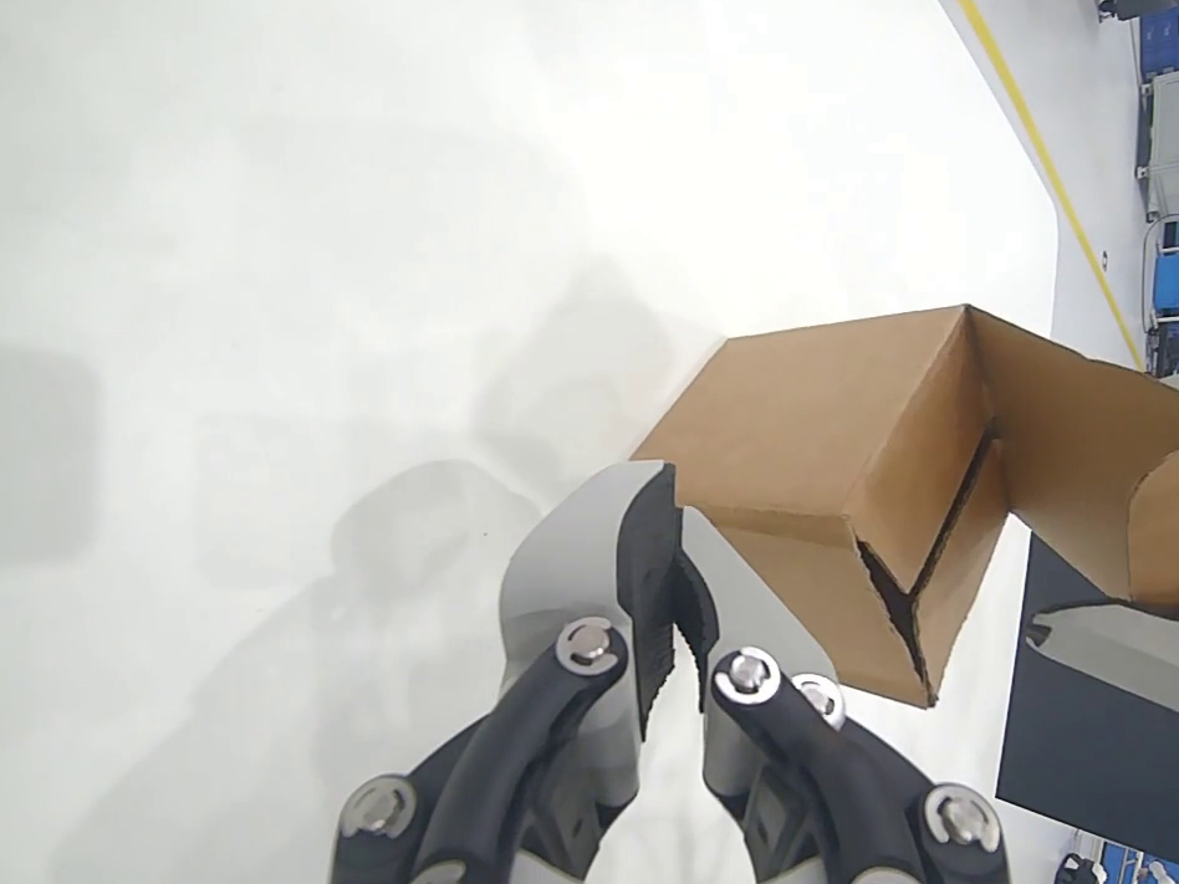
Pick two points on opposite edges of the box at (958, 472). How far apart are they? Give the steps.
Physical size ≈ 10.3 cm
Edge pixels: (876, 692), (1014, 326)
Apparent size = √((1014 - 876)² + (692 - 326)²) = 391 px
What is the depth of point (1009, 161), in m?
0.41
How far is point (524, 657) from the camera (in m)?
0.09
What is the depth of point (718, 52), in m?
0.19
